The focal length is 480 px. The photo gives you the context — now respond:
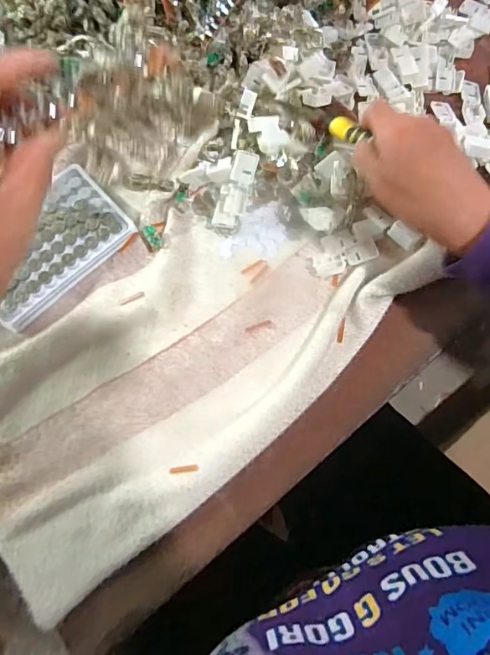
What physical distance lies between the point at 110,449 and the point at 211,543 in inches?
4.05

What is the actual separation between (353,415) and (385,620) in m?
0.134

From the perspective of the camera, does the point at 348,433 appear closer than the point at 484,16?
Yes

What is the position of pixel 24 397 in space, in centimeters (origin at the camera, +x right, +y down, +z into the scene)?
(-16.9, 4.9, 42.9)

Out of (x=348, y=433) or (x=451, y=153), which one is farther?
(x=348, y=433)

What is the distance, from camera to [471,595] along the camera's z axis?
0.265 meters

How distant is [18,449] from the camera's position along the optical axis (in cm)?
42.1

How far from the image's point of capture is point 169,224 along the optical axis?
0.438m

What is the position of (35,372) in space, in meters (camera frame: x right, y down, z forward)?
(-0.162, 0.029, 0.429)

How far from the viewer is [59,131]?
243 millimetres

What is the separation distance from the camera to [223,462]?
37.6 centimetres

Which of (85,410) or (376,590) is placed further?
(85,410)

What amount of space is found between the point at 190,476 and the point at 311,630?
12.5cm

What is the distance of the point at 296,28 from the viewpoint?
1.411 ft

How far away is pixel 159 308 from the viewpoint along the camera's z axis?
0.417m

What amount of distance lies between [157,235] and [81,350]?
0.114 metres

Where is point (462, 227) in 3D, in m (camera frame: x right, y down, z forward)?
(0.139, -0.064, 0.278)

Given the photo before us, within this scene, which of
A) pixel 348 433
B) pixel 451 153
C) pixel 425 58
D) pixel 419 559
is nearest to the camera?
pixel 451 153

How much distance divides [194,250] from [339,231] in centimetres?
13.0

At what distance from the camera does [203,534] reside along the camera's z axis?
1.258ft

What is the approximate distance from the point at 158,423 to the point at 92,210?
0.196 meters

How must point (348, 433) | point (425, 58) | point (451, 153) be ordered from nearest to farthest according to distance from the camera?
point (451, 153) < point (348, 433) < point (425, 58)

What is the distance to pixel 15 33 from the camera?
1.444 feet
